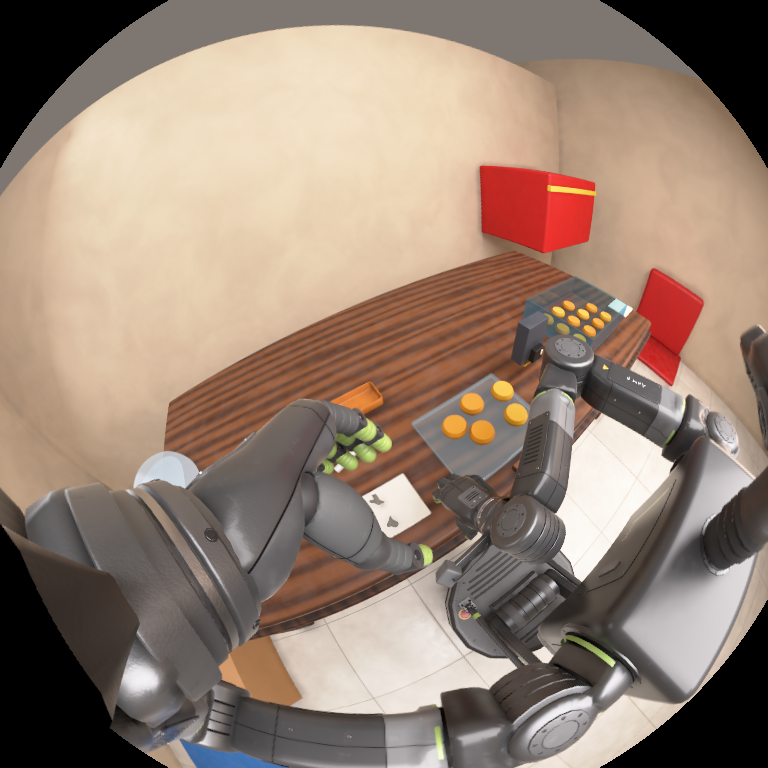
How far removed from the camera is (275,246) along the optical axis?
1197mm

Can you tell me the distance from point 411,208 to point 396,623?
7.371 ft

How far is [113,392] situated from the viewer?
1051mm

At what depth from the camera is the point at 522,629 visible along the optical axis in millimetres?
562

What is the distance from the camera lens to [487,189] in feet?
4.780

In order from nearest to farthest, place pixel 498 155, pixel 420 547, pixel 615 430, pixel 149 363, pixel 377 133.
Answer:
1. pixel 420 547
2. pixel 377 133
3. pixel 149 363
4. pixel 615 430
5. pixel 498 155

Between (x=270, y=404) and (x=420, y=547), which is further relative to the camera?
(x=270, y=404)

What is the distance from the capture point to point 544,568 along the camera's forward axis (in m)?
0.704

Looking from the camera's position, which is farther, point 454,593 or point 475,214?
point 475,214

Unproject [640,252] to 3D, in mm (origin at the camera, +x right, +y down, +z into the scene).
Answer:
(2415, -1238, 1428)

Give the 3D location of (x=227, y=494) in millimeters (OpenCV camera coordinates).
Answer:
(-45, 32, 63)

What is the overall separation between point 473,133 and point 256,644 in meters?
3.180

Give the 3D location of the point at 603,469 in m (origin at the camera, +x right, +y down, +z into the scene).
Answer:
(1.267, 0.493, 1.106)

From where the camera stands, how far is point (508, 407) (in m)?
0.632

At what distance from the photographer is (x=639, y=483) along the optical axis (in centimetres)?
96.6

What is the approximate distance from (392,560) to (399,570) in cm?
1.7

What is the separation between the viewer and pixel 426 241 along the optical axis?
1.625 meters

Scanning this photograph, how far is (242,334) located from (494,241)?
2.063m

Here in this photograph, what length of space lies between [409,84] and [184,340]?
6.618ft

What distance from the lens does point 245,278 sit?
3.990ft

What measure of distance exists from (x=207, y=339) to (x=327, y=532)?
159.4 cm

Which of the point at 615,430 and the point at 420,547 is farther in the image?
the point at 615,430

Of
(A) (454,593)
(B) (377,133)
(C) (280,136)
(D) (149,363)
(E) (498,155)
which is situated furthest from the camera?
(E) (498,155)
